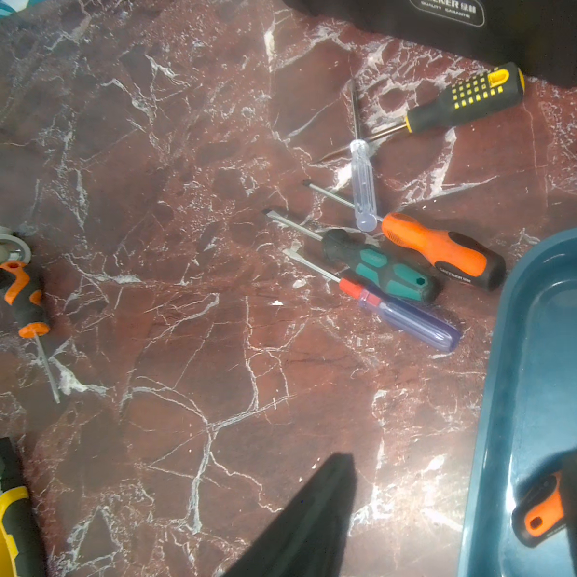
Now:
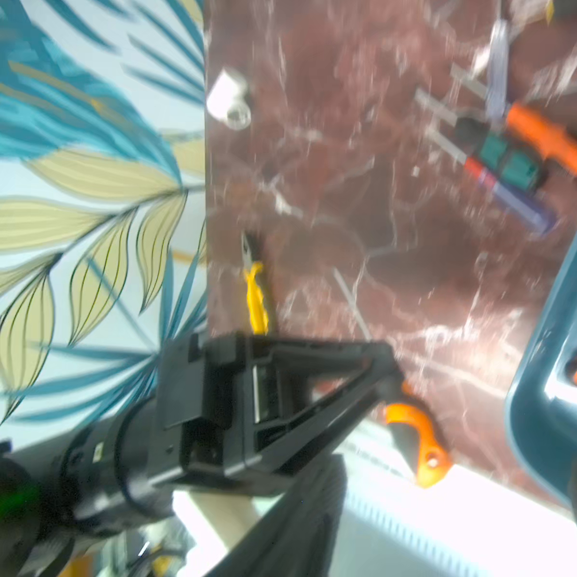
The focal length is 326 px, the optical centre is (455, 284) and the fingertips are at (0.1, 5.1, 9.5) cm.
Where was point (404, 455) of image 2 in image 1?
out of view
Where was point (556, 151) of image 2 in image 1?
[443, 257]
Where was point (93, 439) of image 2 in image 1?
out of view
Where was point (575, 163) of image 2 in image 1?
[468, 266]
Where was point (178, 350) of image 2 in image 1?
out of view
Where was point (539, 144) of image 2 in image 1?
[423, 253]
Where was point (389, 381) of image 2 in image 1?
out of view
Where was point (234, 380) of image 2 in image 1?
out of view
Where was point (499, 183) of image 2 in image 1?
[386, 301]
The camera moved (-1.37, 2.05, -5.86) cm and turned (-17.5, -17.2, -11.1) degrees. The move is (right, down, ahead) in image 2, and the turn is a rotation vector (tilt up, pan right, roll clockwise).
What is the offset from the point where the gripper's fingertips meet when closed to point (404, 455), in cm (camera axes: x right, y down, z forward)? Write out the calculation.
Same point in image 1: out of view, so can't triangulate
Depth ≈ 17.3 cm
Right of the camera ≈ -2.7 cm
Down from the camera ≈ 8.5 cm
From the fingertips = (right, down, depth) - fingertips = (-2.7, 8.5, 17.3) - (0.1, 5.1, 9.5) = (-2.8, 3.4, 7.8) cm
If I closed now, would that point be between the fingertips? no
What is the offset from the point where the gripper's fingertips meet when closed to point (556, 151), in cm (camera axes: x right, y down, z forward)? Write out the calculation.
Same point in image 1: (443, 257)
Lens distortion: small
Corrected for the turn = (443, 257) rotated by (17.5, 17.2, 11.1) degrees = (563, 156)
Disparity in x = 563 - 556 = 7 px, too small to triangulate
Depth ≈ 26.4 cm
Right of the camera ≈ 8.2 cm
Down from the camera ≈ -10.1 cm
From the fingertips = (right, down, depth) - fingertips = (8.2, -10.1, 26.4) - (0.1, 5.1, 9.5) = (8.1, -15.2, 16.9) cm
If I closed now, would that point be between the fingertips? no
